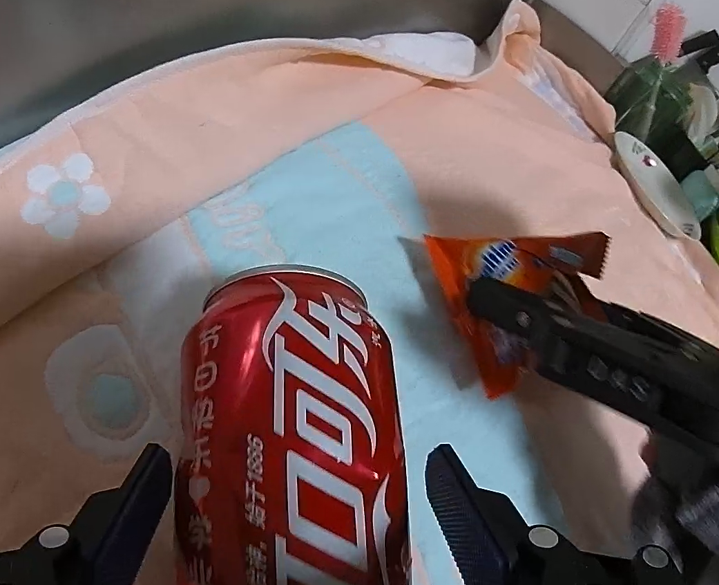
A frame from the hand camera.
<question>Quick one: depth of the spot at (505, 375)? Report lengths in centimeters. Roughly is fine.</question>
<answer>18 centimeters.</answer>
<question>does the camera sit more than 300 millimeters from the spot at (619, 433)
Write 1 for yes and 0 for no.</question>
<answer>0</answer>
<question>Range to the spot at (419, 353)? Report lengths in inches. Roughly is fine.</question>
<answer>Approximately 8 inches.</answer>
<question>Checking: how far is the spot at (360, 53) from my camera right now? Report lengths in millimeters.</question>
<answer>I'd estimate 261 millimeters.</answer>
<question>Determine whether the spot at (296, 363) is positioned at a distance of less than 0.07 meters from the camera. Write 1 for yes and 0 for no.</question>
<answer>0</answer>
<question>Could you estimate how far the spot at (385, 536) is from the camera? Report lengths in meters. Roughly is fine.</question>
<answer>Somewhere near 0.08 meters.</answer>
